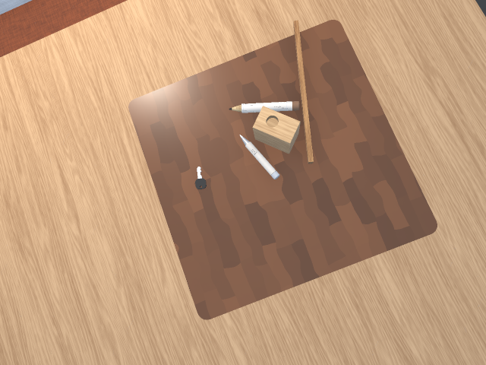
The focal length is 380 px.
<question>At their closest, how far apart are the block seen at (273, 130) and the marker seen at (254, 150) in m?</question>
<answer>about 0.01 meters</answer>
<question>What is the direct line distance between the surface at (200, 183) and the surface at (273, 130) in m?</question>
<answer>about 0.16 meters</answer>
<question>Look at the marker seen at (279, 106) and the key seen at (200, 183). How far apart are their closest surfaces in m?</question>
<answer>about 0.11 meters</answer>
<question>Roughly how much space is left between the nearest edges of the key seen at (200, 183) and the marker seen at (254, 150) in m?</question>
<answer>about 0.08 meters</answer>
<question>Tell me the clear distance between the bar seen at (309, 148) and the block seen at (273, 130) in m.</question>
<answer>about 0.01 meters</answer>
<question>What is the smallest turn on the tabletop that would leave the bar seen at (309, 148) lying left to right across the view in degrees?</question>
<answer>about 86°</answer>
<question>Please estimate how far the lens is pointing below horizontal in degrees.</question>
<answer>about 79°</answer>
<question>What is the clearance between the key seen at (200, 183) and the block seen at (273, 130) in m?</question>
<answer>about 0.11 meters</answer>
